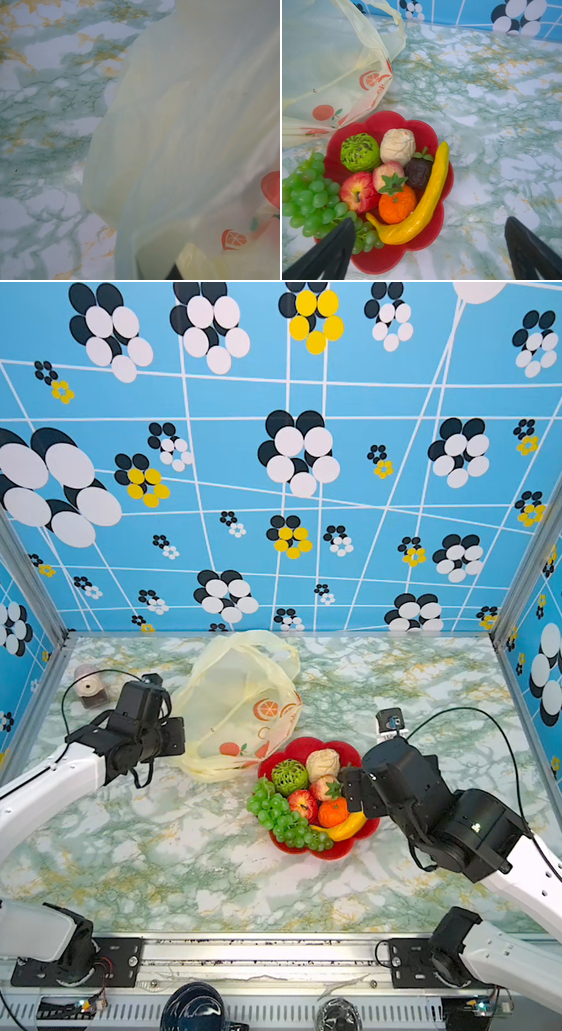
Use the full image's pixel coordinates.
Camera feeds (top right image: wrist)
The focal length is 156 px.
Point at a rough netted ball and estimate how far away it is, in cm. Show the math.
Position in the image: (360, 152)
Opposite edges: (340, 156), (379, 150)
Size in pixels = √((379 − 340)² + (156 − 150)²) = 39 px
Actual size ≈ 6.9 cm
Depth = focal length × actual size ÷ size in pixels = 156 × 6.9 ÷ 39 = 27.6 cm
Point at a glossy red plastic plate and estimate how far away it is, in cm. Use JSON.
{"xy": [386, 121], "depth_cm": 32.8}
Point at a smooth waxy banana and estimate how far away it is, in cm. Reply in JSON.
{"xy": [425, 201], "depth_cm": 24.1}
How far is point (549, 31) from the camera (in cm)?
49.8
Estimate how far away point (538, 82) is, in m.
0.424
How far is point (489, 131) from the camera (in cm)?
36.9
